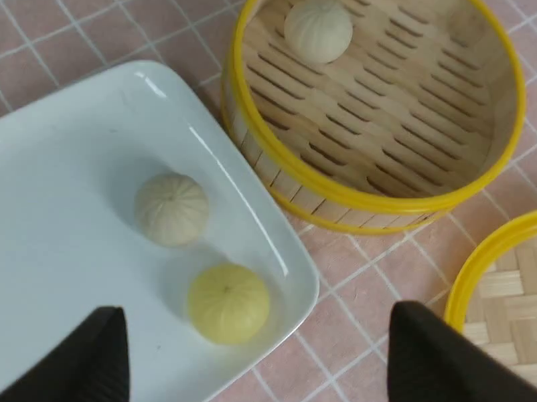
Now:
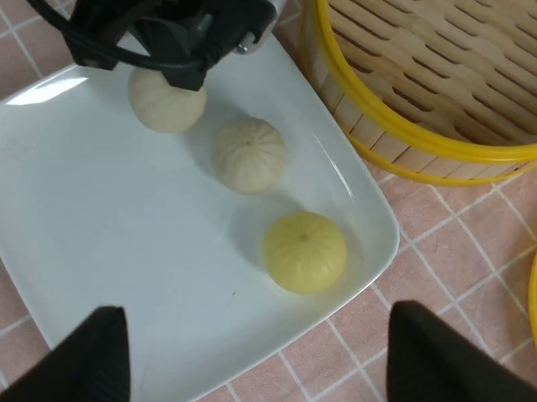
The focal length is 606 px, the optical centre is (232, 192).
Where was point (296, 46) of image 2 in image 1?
[218, 104]
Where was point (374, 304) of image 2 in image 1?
[298, 351]
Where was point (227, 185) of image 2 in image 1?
[151, 239]
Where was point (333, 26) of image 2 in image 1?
[252, 86]
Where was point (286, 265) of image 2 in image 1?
[210, 317]
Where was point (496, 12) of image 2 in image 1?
[401, 73]
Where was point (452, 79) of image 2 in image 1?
[363, 136]
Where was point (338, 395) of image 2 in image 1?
out of view
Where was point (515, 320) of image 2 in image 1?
hidden
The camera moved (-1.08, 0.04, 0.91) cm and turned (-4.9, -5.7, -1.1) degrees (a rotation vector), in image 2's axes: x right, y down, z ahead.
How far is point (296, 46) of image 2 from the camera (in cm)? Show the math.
In image 1: (218, 104)
Lens distortion: small
Without the rotation = (218, 104) rotated by (4.9, 5.7, 1.1) degrees = (281, 50)
Disparity in x = 281 - 296 = -15 px
Pixels from centre = 281 - 232 = 49 px
Depth = (focal length * move right - pixels from centre * move ahead) / disparity = (606 * (-1.08) - 49 * 0.91) / (-15) = (-654.48 - 44.59) / (-15) = -699.07 / (-15) = 46.6 cm
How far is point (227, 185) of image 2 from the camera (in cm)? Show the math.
In image 1: (151, 239)
Lens distortion: small
Without the rotation = (151, 239) rotated by (4.9, 5.7, 1.1) degrees = (212, 186)
Disparity in x = 212 - 227 = -15 px
Pixels from centre = 212 - 232 = -20 px
Depth = (focal length * move right - pixels from centre * move ahead) / disparity = (606 * (-1.08) - (-20) * 0.91) / (-15) = (-654.48 - (-18.2)) / (-15) = -636.28 / (-15) = 42.4 cm
